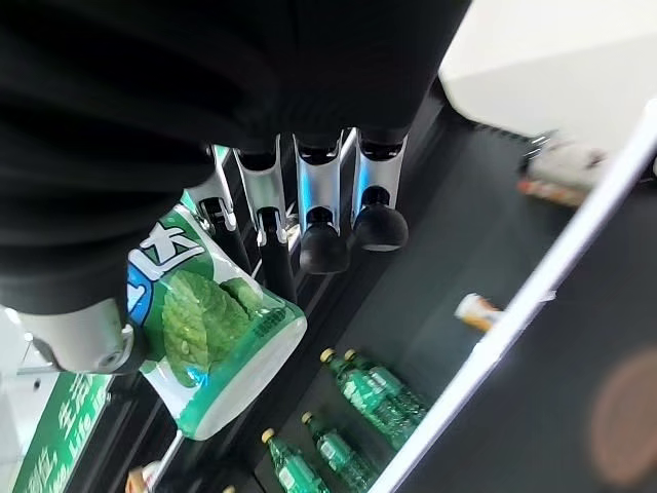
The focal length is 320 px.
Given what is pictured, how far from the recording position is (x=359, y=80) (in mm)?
73

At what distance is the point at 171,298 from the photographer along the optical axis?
10.8 cm

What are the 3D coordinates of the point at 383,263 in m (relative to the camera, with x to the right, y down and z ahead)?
(0.168, 0.001, 0.759)

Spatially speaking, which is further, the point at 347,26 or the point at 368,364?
the point at 368,364

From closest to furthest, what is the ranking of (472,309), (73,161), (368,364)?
1. (73,161)
2. (472,309)
3. (368,364)

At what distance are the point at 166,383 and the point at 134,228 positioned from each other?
0.06m

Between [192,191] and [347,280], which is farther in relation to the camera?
[347,280]

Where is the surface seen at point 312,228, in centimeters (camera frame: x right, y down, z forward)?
(0.0, -1.4, 13.6)

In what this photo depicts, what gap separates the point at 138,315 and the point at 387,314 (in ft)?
2.24

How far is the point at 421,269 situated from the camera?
2.344 feet

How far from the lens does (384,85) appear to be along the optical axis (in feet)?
0.24

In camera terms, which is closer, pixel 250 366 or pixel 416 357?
pixel 250 366

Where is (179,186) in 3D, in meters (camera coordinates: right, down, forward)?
(-0.029, -0.017, 0.072)

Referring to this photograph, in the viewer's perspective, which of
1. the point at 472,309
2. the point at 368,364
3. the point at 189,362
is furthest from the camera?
the point at 368,364

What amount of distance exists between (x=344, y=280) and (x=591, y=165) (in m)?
0.49

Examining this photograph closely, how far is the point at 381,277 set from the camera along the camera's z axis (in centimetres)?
75.8

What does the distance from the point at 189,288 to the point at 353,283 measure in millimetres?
691

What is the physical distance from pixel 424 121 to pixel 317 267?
2.458 ft

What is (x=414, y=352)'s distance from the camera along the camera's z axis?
2.308 feet

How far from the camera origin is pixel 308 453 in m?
0.74

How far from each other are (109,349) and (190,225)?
0.05m

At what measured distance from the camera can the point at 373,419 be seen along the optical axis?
62.6cm

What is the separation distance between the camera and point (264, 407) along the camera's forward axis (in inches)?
33.09
